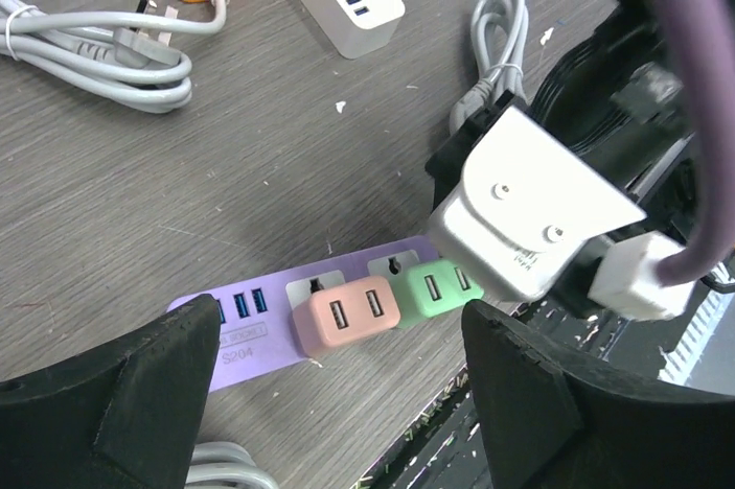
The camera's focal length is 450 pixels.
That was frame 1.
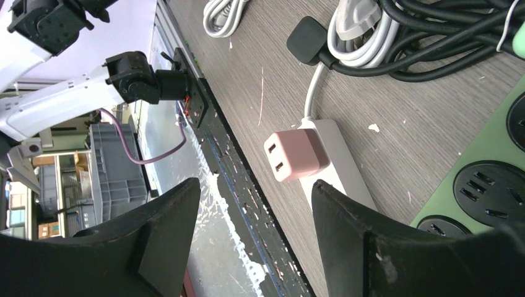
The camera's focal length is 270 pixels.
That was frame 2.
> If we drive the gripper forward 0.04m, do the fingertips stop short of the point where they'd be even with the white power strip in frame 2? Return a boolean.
true
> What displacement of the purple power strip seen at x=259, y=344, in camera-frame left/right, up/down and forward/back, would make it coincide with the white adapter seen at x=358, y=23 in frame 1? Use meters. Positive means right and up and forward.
0.051, 0.201, 0.076
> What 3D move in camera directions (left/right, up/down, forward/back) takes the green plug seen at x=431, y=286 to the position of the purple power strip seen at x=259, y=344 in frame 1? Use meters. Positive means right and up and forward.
-0.084, -0.030, 0.012
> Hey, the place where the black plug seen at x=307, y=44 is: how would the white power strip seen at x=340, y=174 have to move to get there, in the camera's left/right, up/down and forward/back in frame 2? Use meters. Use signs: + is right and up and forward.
-0.028, 0.118, 0.005
